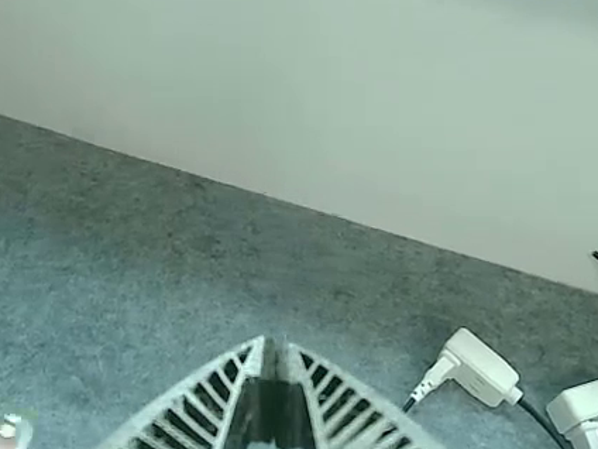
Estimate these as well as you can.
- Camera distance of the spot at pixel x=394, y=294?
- Approx. 461 mm.
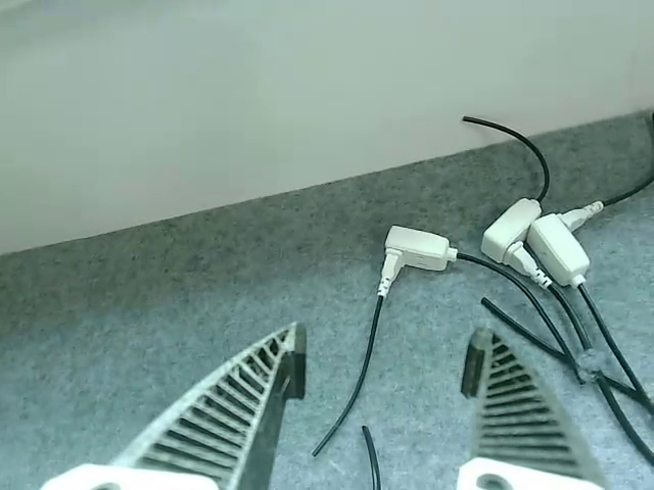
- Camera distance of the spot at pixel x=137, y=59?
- Approx. 325 mm.
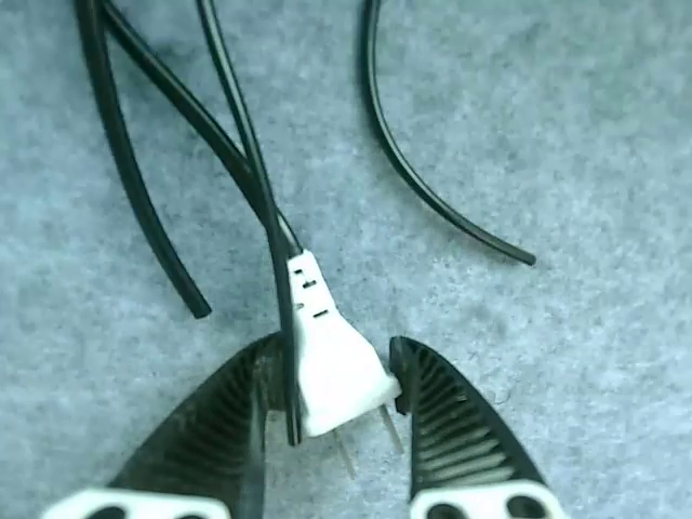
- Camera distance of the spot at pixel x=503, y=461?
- Approx. 85 mm.
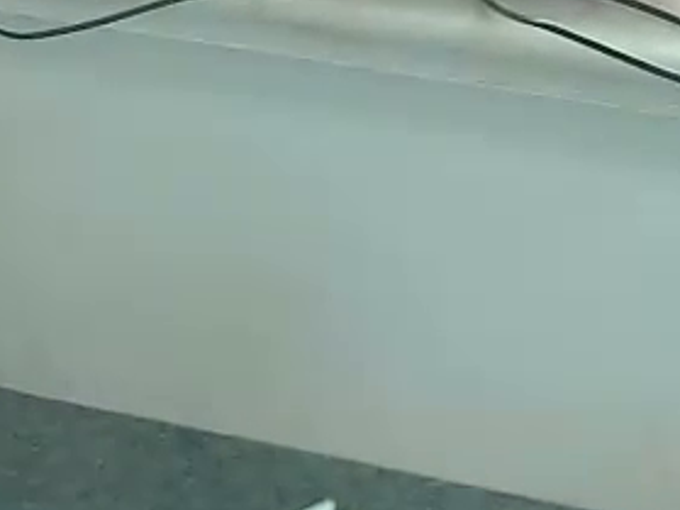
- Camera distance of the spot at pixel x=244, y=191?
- Approx. 514 mm.
